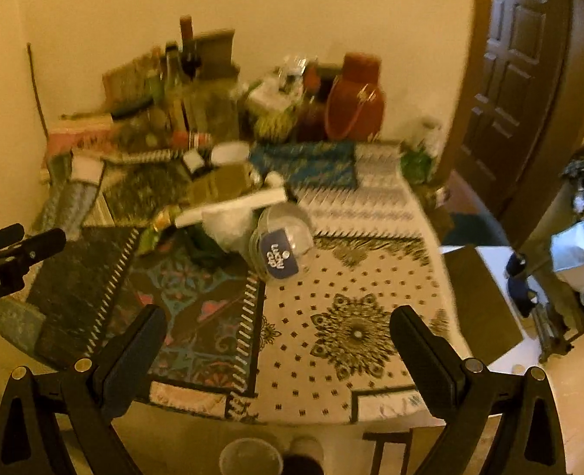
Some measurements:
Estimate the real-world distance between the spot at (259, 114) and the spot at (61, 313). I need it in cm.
54.3
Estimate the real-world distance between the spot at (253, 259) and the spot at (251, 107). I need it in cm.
38.9
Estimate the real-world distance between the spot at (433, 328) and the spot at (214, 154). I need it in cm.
42.8
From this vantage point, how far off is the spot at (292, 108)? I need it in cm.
56.8
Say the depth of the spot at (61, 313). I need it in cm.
27.0
